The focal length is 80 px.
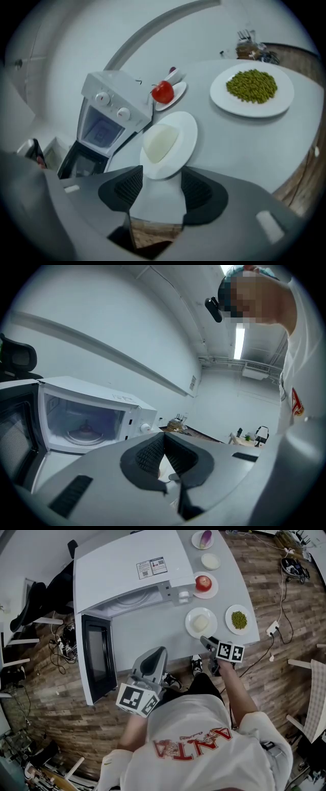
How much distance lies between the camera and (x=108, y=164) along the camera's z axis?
40.9cm

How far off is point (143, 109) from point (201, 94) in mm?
184

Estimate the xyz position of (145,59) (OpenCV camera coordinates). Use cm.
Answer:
(-25.3, -106.8, 92.1)

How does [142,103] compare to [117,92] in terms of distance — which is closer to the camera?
[117,92]

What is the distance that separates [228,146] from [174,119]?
12.0 centimetres

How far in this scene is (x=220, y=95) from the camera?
12.0cm

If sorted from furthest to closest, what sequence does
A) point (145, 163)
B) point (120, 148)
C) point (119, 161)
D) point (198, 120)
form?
1. point (120, 148)
2. point (119, 161)
3. point (145, 163)
4. point (198, 120)

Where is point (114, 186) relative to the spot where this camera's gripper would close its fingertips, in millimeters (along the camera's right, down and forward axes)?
(-29, -10, -62)

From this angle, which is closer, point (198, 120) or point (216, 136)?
point (216, 136)

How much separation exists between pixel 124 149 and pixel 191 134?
34.1 centimetres

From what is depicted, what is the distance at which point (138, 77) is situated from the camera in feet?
3.504

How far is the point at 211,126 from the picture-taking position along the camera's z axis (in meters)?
0.123

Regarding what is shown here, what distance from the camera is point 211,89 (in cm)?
14.1

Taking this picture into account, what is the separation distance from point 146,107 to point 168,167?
228 millimetres

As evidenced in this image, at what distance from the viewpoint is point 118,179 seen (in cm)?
5.1

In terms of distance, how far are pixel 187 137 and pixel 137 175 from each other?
0.102 m

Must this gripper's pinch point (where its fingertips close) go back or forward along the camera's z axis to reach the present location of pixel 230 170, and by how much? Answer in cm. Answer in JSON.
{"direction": "back", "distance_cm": 3.4}

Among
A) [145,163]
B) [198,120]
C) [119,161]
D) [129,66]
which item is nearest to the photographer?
[198,120]

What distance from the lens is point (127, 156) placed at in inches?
11.02

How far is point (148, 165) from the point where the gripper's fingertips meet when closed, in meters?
0.075

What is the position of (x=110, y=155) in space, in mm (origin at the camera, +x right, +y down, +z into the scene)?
(-338, 167, 428)

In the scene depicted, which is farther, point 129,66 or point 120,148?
point 129,66

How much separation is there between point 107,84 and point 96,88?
3.5 cm

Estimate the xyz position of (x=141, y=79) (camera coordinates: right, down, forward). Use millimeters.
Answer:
(-343, -812, 1096)

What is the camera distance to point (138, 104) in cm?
24.4

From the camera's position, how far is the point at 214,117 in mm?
125

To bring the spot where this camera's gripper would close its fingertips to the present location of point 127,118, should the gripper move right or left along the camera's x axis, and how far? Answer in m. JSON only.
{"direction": "left", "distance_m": 0.100}
